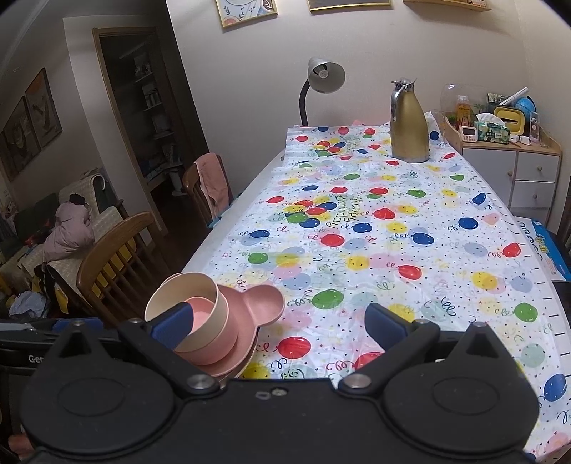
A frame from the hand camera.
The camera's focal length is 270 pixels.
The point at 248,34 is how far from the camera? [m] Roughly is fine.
Maybe 1.02 meters.
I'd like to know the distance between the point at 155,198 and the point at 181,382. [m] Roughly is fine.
Straight line: 3.67 meters.
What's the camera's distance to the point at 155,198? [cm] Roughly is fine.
Its depth is about 327 centimeters.
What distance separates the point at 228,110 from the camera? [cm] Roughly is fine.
Somewhere near 131 centimeters.
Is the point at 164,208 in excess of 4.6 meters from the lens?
Nope.
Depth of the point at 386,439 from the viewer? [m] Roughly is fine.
0.04 meters.
